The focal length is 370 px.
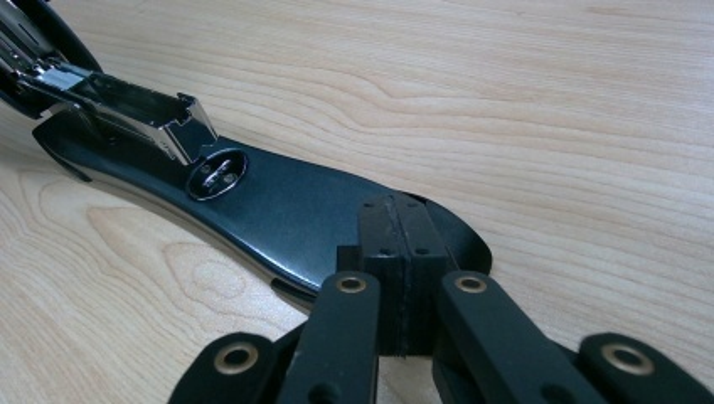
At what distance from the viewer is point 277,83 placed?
0.708ft

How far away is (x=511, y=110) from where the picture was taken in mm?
166

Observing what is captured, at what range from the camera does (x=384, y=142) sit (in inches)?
6.61

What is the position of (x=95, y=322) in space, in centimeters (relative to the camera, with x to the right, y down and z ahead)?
(-9.7, 4.5, 13.4)

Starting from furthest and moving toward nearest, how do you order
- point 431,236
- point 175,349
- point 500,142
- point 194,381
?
1. point 500,142
2. point 175,349
3. point 431,236
4. point 194,381

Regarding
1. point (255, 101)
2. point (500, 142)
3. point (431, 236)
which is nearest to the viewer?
point (431, 236)

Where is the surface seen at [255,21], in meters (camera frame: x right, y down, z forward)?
(-0.077, -0.138, 0.277)

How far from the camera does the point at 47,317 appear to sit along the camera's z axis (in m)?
0.139

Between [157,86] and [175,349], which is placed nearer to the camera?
[175,349]

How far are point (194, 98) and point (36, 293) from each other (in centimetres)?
10.5

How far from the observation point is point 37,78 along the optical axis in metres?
0.175

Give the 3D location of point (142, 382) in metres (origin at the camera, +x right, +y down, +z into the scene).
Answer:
(-0.069, 0.059, 0.117)

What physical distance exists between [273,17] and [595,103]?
0.225m

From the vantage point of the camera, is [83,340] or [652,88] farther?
[652,88]

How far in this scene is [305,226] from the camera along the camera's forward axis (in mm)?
127

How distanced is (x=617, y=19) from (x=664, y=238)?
14.3cm

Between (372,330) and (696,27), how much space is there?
232 millimetres

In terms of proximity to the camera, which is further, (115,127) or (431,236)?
(115,127)

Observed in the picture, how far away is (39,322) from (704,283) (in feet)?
0.742

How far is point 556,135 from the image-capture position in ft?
0.498

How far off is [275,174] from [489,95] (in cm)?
10.9

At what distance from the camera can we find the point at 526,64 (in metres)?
0.186

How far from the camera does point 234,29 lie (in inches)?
10.83
